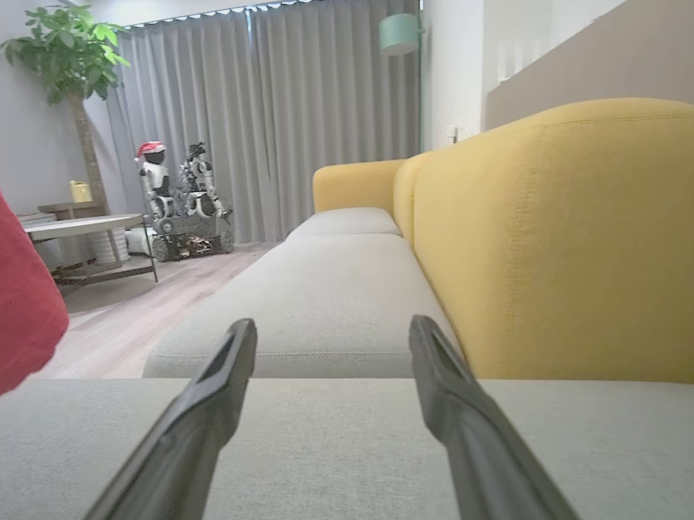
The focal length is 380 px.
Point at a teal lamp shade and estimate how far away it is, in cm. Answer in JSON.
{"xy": [400, 34], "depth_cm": 274.2}
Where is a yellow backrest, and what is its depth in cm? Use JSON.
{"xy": [573, 238], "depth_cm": 46.1}
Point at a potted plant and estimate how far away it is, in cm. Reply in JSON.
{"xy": [64, 52], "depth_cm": 265.7}
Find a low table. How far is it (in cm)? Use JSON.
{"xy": [80, 224], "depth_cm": 194.7}
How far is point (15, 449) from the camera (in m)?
0.355
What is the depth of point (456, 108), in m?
2.072
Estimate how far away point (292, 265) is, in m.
1.081
